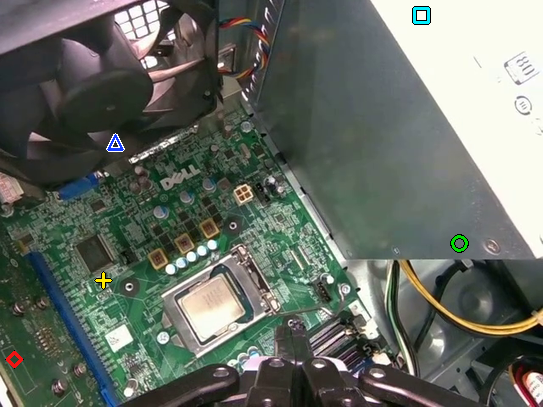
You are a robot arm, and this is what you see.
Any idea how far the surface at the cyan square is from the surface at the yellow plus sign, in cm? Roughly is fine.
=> 21
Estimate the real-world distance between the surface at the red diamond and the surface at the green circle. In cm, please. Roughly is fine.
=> 19
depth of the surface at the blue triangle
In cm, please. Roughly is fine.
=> 17
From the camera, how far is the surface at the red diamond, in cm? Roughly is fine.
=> 14
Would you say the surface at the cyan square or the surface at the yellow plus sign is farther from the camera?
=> surface at the yellow plus sign
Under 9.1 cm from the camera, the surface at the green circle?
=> No
